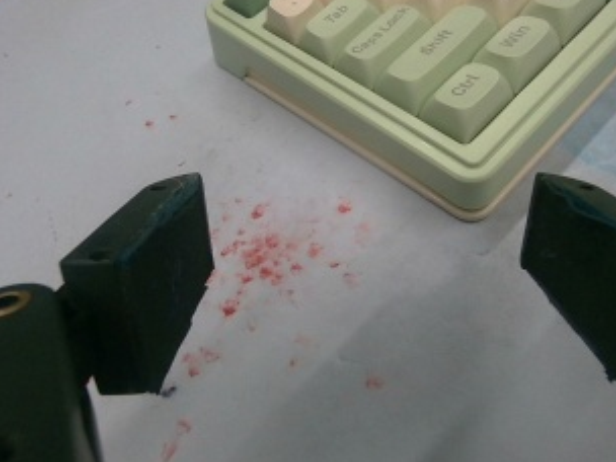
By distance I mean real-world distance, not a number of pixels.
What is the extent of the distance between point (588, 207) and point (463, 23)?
81mm

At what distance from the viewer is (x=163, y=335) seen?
0.083 m

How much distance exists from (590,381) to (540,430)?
0.017 metres

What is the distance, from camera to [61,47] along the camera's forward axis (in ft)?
0.879

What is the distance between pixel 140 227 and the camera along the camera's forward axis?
0.082m

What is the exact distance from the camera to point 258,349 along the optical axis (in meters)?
0.135

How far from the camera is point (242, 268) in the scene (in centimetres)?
15.1

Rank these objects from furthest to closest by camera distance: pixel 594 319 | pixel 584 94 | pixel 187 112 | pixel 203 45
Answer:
pixel 203 45, pixel 187 112, pixel 584 94, pixel 594 319

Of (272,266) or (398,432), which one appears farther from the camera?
(272,266)

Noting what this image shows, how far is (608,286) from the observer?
0.074 m

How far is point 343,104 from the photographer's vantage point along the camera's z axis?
14.2 centimetres

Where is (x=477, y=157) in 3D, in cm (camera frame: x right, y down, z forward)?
(4.7, -2.0, 11.7)

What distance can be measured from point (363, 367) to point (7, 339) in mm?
84

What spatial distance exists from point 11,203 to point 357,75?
167 millimetres

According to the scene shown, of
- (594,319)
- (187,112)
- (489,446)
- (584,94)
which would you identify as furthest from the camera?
(187,112)

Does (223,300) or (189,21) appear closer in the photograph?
(223,300)

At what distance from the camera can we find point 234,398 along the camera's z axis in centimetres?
13.0

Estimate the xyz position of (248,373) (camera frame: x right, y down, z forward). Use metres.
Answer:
(-0.017, 0.042, 0.132)

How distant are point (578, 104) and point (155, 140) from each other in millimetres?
166

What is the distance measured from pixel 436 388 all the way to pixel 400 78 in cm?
8.8

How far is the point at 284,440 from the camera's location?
0.119 metres

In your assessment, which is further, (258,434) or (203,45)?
(203,45)

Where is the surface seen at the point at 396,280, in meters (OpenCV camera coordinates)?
(0.027, 0.015, 0.131)
